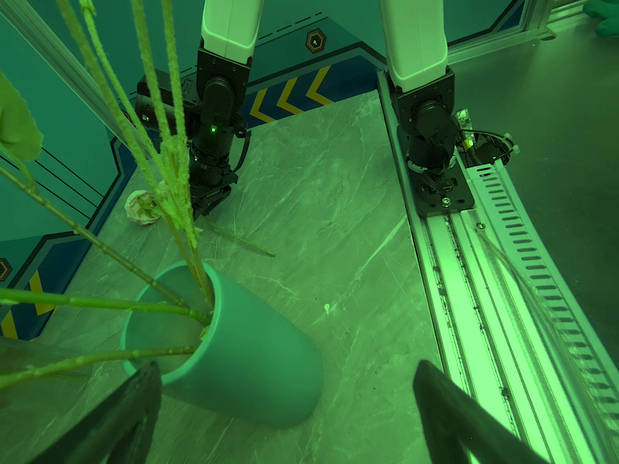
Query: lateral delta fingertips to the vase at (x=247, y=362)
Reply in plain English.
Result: 2.5 cm to the left, more or less.
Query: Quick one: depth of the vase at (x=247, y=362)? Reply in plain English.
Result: Its depth is about 16.8 cm.
